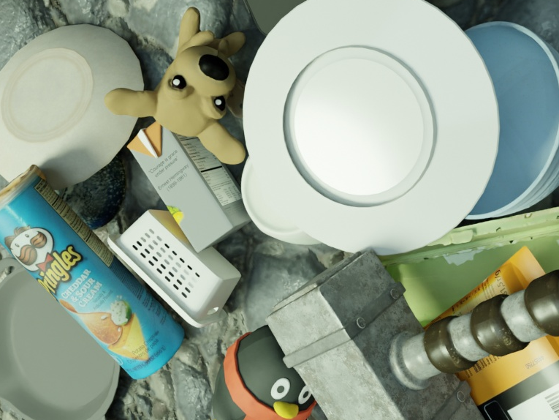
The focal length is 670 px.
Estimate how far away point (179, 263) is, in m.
0.638
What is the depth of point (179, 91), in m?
0.554
